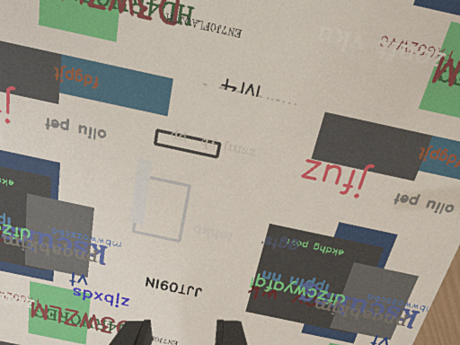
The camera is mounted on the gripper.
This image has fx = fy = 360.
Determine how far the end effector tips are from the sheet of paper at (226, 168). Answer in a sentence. I'd put it at 67mm.
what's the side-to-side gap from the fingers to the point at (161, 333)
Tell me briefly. For the point at (161, 333): 22mm left.
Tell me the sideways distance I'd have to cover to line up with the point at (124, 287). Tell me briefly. Something like 37mm left.
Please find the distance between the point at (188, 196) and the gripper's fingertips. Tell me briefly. About 65mm from the point at (188, 196).
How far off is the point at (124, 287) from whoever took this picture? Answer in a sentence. That's 158mm.
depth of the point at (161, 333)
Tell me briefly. 165mm from the camera.
